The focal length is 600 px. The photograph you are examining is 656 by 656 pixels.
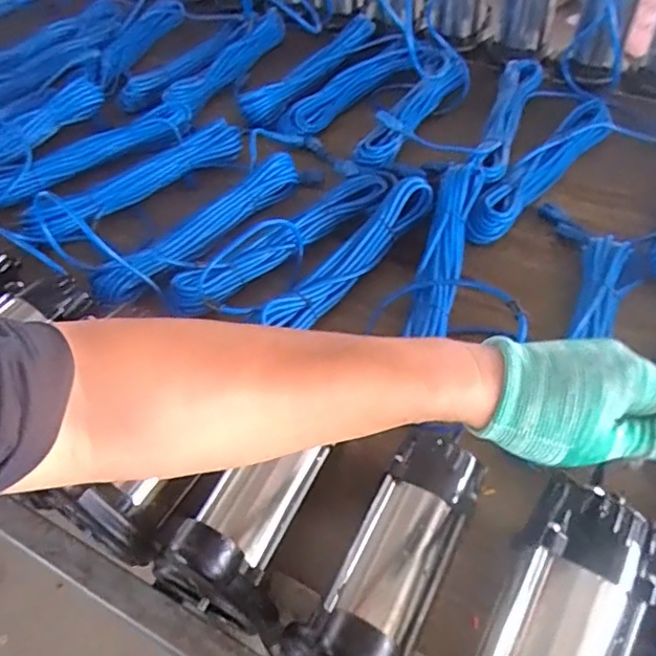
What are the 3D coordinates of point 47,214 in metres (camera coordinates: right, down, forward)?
(-0.408, -0.165, 0.868)

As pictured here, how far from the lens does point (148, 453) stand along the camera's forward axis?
337 mm

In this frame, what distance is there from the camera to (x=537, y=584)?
1.482ft

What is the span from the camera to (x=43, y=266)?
2.628ft

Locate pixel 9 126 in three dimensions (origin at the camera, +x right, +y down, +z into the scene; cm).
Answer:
(-52.3, -33.2, 98.2)

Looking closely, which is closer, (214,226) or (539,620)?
(539,620)

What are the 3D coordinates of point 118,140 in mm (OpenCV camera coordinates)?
(-345, -309, 985)

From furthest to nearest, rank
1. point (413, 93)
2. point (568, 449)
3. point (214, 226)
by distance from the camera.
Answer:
point (413, 93) → point (214, 226) → point (568, 449)

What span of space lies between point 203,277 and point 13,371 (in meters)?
0.504

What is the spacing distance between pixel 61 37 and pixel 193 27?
0.855 feet

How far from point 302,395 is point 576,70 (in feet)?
3.102

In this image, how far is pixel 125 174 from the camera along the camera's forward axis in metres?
0.916

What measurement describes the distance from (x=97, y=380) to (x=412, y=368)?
0.573ft

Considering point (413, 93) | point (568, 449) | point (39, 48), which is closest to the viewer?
point (568, 449)

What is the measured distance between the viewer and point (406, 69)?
1.078m

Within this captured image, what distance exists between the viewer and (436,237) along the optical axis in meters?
0.790

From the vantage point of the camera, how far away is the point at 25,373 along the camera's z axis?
0.289m

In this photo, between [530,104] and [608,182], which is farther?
[530,104]

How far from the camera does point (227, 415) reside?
33.1cm

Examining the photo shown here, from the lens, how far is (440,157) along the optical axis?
92.3 cm

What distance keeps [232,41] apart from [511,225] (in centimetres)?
69.2

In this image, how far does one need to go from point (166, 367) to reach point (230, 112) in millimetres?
861

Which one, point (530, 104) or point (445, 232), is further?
point (530, 104)
